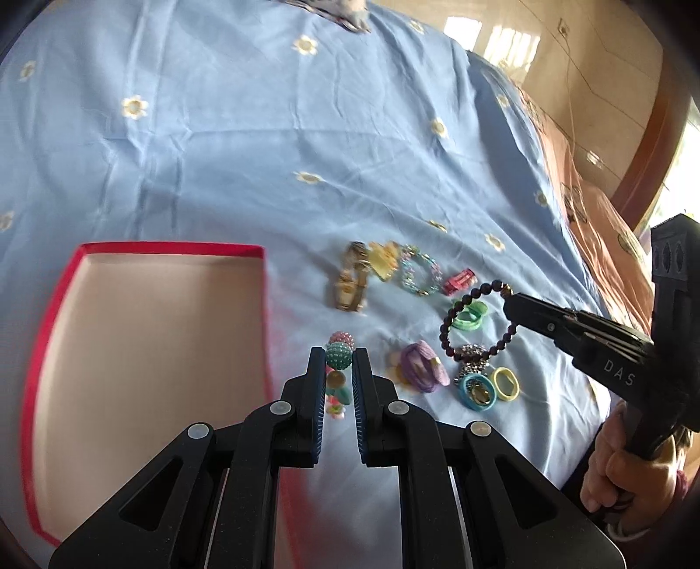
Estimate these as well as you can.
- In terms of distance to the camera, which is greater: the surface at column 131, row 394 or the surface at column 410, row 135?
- The surface at column 410, row 135 is the farther one.
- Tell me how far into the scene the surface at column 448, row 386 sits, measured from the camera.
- The depth is 22.0 centimetres.
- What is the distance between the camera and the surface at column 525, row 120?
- Looks like 51.5 centimetres.
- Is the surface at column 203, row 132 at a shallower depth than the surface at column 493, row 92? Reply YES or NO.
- YES
